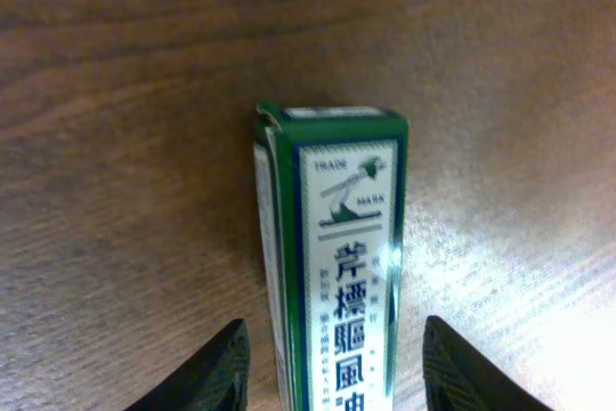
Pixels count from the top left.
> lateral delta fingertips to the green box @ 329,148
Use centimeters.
left by 0.1 cm
